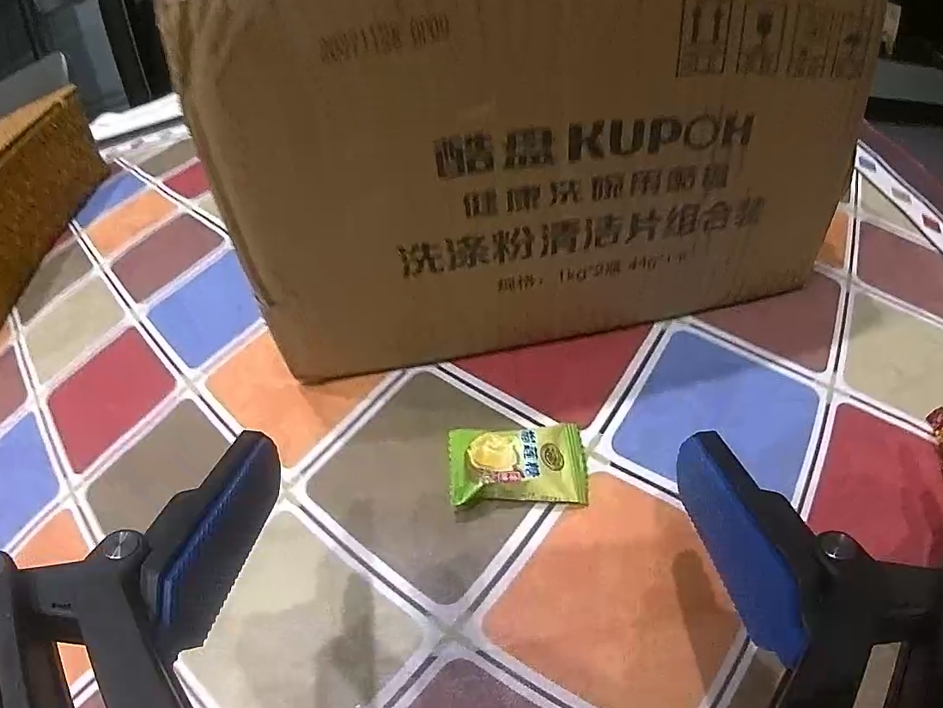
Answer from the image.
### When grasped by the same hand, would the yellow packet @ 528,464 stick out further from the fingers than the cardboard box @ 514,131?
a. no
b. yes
a

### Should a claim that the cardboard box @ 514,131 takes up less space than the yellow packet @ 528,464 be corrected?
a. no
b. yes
b

